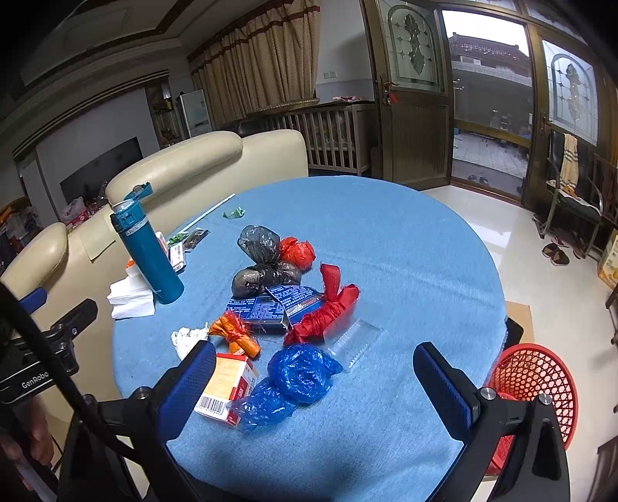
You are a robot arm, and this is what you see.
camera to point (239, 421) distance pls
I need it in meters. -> 0.210 meters
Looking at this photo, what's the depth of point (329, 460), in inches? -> 7.2 inches
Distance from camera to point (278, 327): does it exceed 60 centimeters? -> nope
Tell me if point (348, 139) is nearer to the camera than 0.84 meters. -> nope
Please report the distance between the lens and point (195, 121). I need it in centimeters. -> 321.9 centimeters
